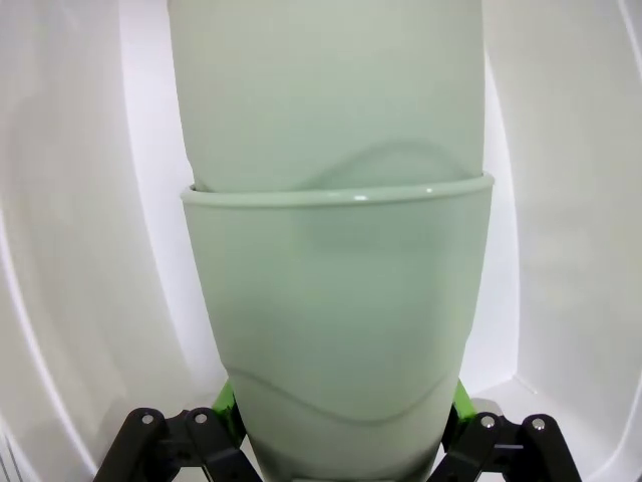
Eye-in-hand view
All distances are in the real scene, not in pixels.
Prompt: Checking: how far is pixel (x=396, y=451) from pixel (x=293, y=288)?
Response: 6 centimetres

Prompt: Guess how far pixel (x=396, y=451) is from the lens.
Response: 8 centimetres

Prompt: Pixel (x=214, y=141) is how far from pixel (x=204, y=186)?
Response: 1 centimetre

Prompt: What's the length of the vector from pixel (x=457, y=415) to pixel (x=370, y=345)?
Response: 5 centimetres

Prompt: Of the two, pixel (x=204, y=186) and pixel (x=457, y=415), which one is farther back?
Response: Pixel (x=457, y=415)

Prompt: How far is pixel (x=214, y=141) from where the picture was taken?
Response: 6 centimetres

